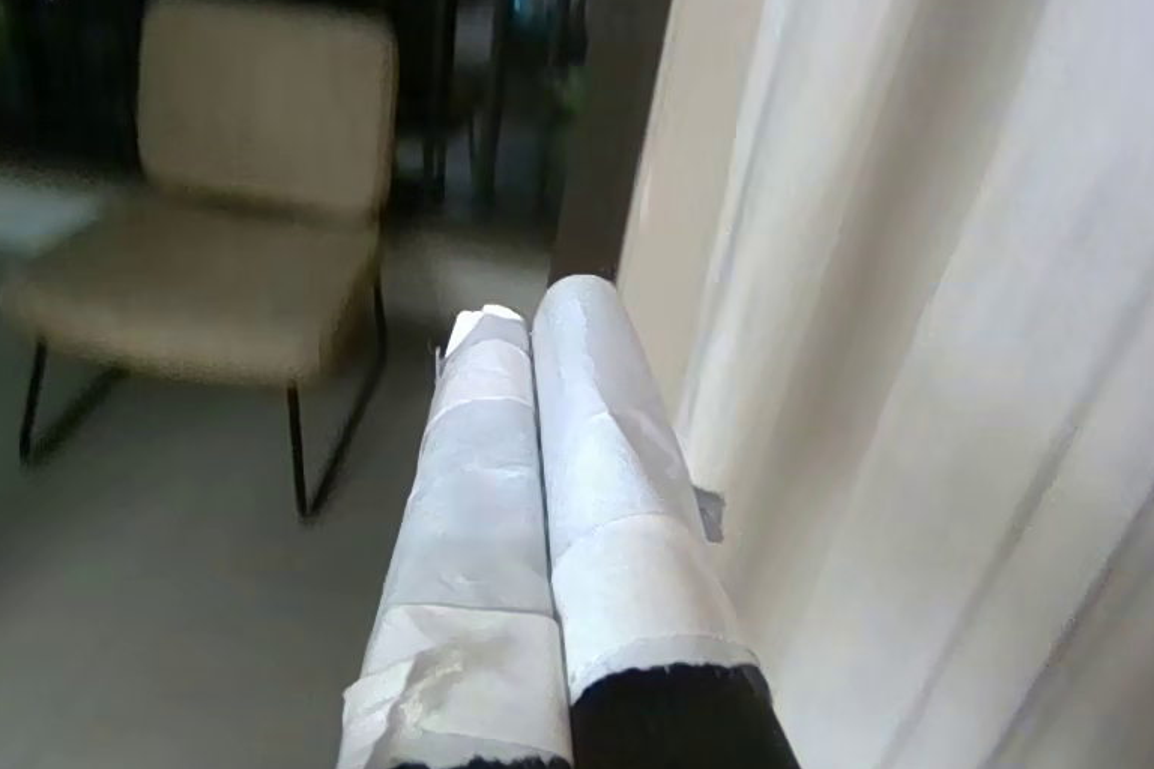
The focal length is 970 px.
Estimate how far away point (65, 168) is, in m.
2.262
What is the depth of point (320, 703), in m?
1.428
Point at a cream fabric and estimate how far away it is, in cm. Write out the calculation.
Location: (263, 72)
Edges: (140, 90), (392, 122)
Span in the image = √((392 - 140)² + (122 - 90)²) = 254 px
Real span ≈ 50.8 cm
Distance = focal length × real span / span in the image = 970 × 50.8 / 254 = 194.0 cm
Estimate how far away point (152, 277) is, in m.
1.701
